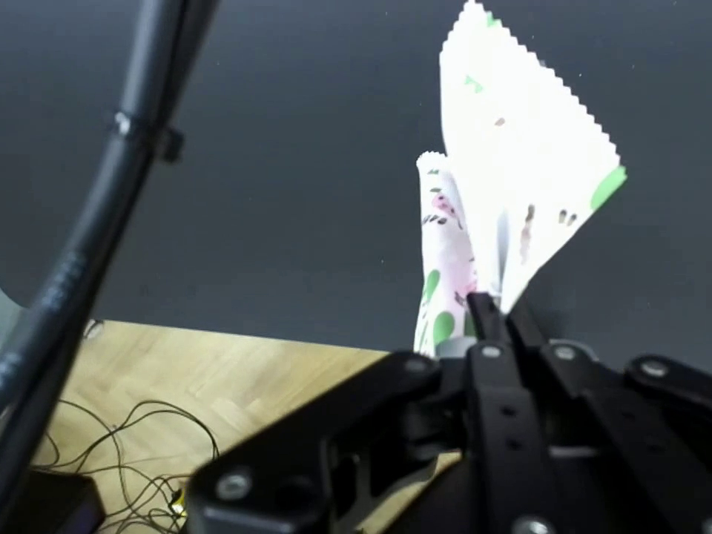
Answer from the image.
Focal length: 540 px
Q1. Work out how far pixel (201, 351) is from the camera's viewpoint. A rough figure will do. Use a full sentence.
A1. Pixel (201, 351) appears at a camera distance of 199 centimeters.

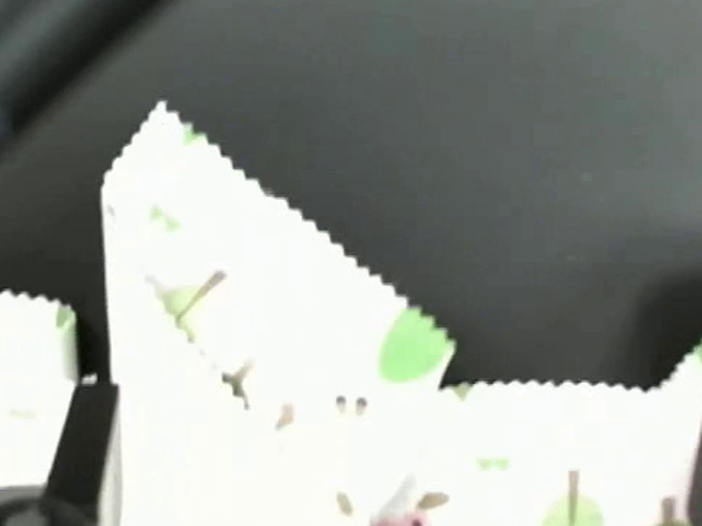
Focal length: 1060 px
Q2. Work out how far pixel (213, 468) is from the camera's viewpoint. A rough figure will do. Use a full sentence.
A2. Pixel (213, 468) appears at a camera distance of 18 centimeters.

